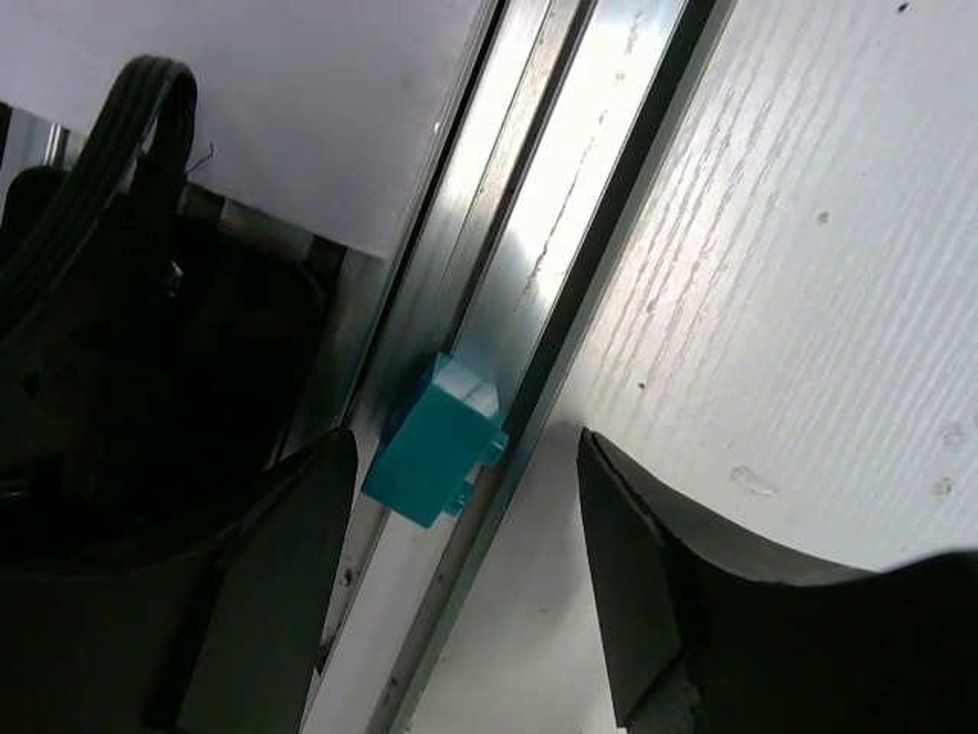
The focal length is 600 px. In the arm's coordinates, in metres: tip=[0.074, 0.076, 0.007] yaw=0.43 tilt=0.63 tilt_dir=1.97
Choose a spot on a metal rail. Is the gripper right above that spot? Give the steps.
Metal rail: pixel (537, 260)
Where the gripper would land: (464, 442)
Offset right in the image ≈ 0.017 m
Offset up in the image ≈ 0.045 m
Image right, in the arm's axes = (cos(yaw), sin(yaw)) = (cos(0.43), sin(0.43)) = (0.909, 0.417)
Image up, in the arm's axes = (-sin(yaw), cos(yaw)) = (-0.417, 0.909)
Move = offset right * image right + offset up * image up = 0.017 * (0.909, 0.417) + 0.045 * (-0.417, 0.909) = (-0.003, 0.048) m
Goal = tip + move = (0.074, 0.076) + (-0.003, 0.048) = (0.071, 0.124) m
Distance to move = sqrt((-0.003)^2 + 0.048^2) = 0.048 m
Lined up (within 0.02 m)? 0.048 >= 0.02, so no
